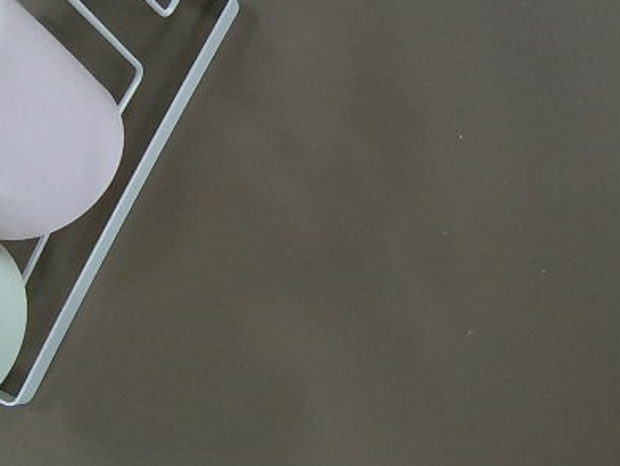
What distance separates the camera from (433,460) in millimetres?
340

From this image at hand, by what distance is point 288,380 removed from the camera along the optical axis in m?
0.35

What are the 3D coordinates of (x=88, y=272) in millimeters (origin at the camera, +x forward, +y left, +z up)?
(361, 107, -19)

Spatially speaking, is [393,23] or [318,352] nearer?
[318,352]

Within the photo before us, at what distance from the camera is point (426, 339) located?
1.144ft

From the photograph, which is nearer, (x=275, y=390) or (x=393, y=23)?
(x=275, y=390)

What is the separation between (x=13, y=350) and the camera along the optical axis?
0.28 m

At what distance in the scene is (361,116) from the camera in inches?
14.49

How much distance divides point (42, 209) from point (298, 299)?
13.3 centimetres

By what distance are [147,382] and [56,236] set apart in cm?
8.6

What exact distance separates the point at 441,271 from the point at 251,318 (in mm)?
94

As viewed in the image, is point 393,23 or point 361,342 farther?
point 393,23

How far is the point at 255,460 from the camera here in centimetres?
34.6

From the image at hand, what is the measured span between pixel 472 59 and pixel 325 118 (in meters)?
0.08

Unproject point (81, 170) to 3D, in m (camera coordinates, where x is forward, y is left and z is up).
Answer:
(0.270, 0.083, 0.023)

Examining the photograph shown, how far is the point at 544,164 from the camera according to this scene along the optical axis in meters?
0.36

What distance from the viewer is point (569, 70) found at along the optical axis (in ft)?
1.19

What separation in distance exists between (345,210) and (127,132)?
11.7cm

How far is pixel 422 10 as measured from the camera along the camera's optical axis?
375 mm

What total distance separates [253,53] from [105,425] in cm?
19.7

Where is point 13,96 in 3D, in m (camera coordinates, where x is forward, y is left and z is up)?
(0.232, 0.092, 0.043)
